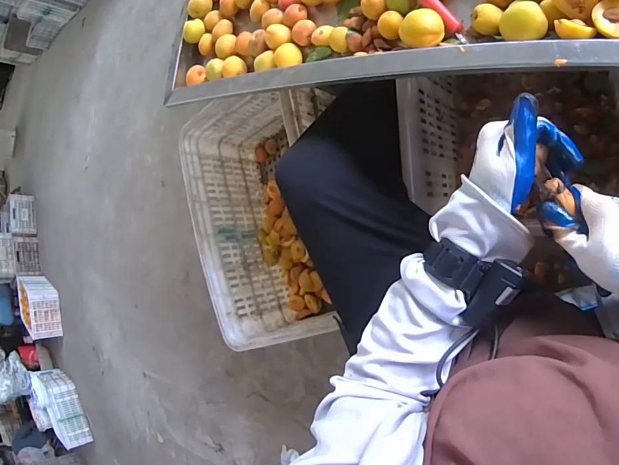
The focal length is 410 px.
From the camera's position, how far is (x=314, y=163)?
494 millimetres

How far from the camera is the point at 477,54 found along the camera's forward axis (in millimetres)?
346

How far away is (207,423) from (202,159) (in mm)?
993

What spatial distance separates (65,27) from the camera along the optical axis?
2503mm

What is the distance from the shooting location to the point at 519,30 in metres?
0.326

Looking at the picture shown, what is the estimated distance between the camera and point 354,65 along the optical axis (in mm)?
432

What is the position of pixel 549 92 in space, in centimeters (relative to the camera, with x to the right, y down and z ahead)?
(43.5, -25.7, 62.9)

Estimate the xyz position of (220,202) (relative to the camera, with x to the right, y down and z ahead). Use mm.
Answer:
(-221, -66, 988)

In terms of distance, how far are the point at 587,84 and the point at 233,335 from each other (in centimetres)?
88.1

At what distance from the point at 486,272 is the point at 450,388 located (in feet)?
0.394

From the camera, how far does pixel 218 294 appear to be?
35.11 inches

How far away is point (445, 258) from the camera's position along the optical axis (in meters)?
0.367

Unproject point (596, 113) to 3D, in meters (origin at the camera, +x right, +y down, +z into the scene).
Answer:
(0.467, -0.193, 0.534)

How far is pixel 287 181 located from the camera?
50.1 centimetres

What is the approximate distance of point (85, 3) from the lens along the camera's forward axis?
2.273 metres

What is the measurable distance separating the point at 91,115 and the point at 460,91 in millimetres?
2025
